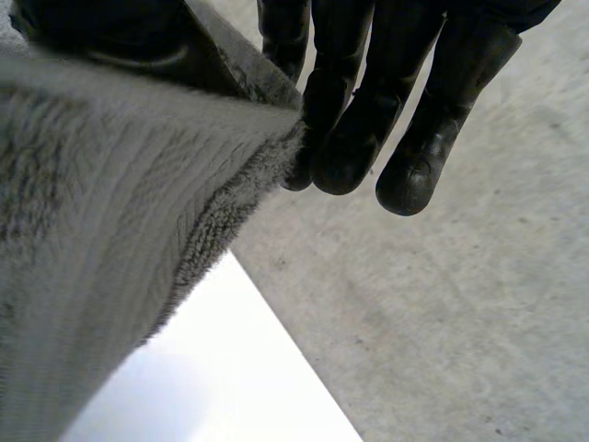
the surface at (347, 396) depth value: 66.8 centimetres
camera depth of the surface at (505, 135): 55.9 centimetres
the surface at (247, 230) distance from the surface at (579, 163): 56.1 centimetres
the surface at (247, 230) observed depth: 73.5 centimetres
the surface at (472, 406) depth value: 58.9 centimetres
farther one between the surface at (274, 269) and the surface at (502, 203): the surface at (274, 269)
